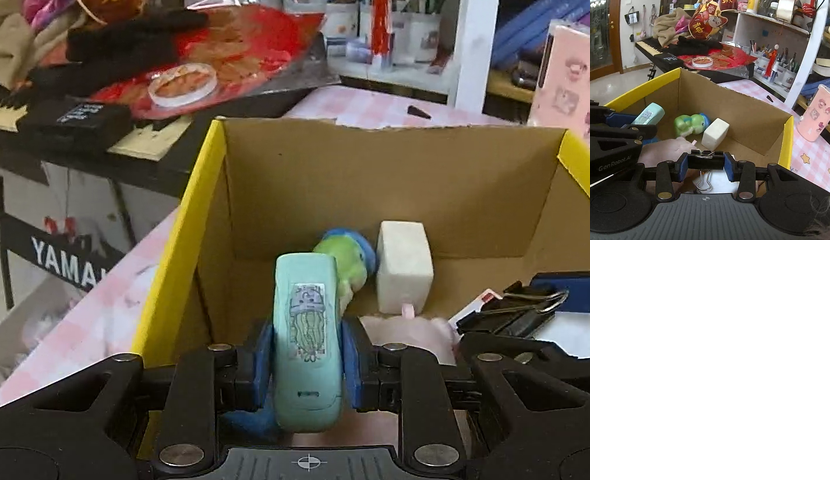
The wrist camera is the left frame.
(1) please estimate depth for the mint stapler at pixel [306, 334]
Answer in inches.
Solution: 5
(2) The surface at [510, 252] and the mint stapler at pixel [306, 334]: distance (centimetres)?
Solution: 24
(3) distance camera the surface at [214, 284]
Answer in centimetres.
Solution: 24
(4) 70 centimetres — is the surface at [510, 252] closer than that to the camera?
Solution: Yes.
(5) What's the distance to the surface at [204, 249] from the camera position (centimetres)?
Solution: 21
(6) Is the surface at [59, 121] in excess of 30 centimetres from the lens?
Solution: Yes.
